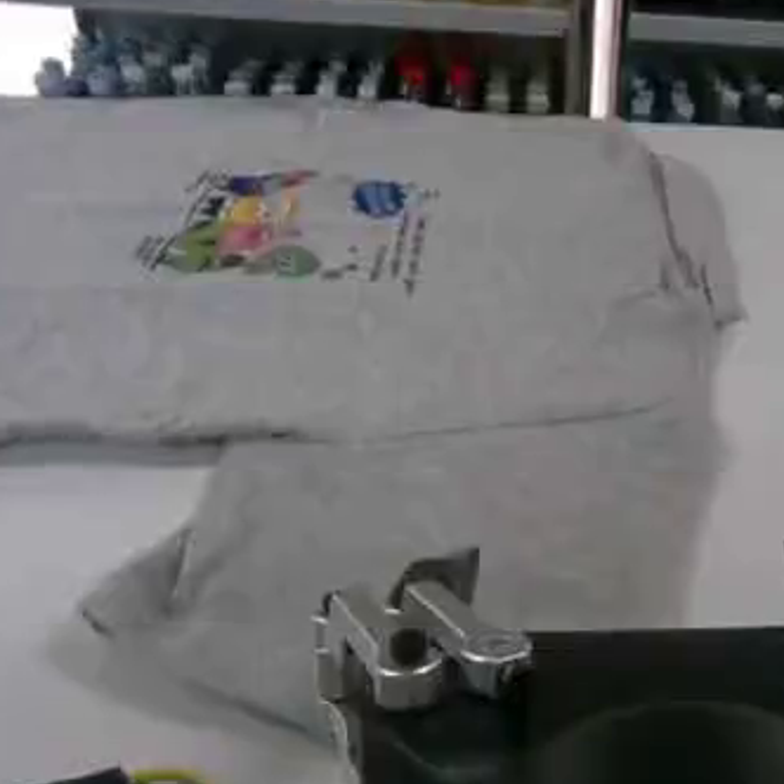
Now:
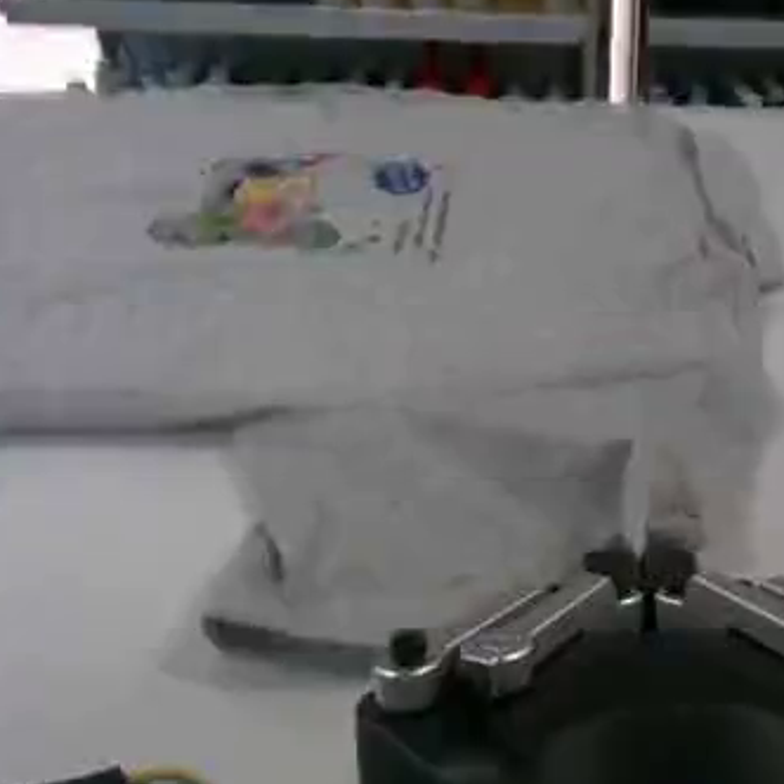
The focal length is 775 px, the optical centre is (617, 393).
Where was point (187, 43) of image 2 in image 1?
[166, 22]
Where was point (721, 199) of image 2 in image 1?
[685, 227]
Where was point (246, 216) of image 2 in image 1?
[229, 238]
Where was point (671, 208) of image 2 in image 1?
[637, 238]
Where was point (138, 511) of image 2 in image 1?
[129, 544]
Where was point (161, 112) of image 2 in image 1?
[145, 124]
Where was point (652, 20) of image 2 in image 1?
[634, 13]
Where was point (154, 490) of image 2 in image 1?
[144, 523]
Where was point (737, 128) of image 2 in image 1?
[707, 149]
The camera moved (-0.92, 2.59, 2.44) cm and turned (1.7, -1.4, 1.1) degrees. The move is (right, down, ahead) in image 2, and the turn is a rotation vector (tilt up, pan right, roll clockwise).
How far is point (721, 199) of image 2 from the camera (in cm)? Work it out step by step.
Same point in image 1: (685, 227)
Lens distortion: small
Without the rotation = (685, 227) rotated by (-1.7, 1.4, -1.1) degrees = (701, 249)
Parallax in y = 249 - 199 = 50 px
Pixels from centre = 249 - 393 = -144 px
Depth = (focal length · move down - pixels from centre · move ahead) / parallax = (775 · 2.59 - (-144) · 2.44) / 50 = (2007.25 - (-351.36)) / 50 = 2358.61 / 50 = 47.2 cm
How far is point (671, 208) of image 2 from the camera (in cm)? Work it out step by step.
Same point in image 1: (637, 238)
Lens distortion: small
Without the rotation = (637, 238) rotated by (-1.7, 1.4, -1.1) degrees = (653, 261)
Parallax in y = 261 - 208 = 53 px
Pixels from centre = 261 - 393 = -132 px
Depth = (focal length · move down - pixels from centre · move ahead) / parallax = (775 · 2.59 - (-132) · 2.44) / 53 = (2007.25 - (-322.08)) / 53 = 2329.33 / 53 = 43.9 cm
